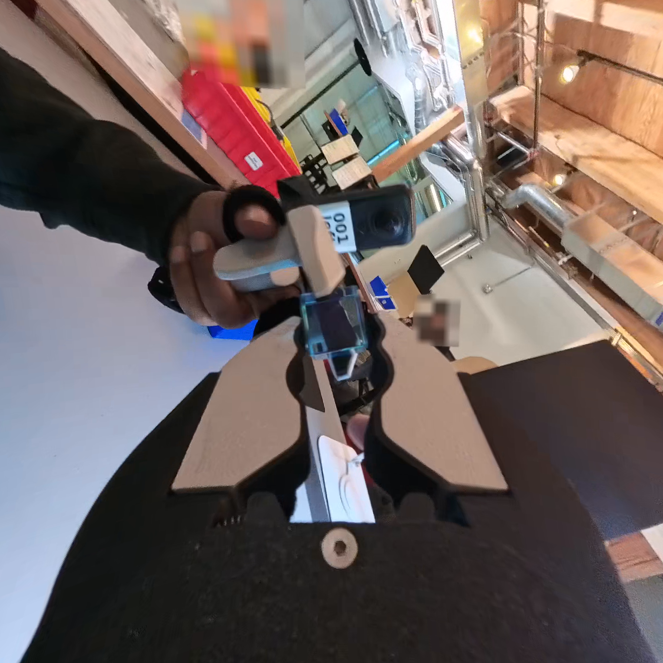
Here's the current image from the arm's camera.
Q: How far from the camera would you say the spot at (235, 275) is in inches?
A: 5.5 inches
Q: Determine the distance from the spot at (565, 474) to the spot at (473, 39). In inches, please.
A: 170.4 inches
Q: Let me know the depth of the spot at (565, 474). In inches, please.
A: 17.5 inches
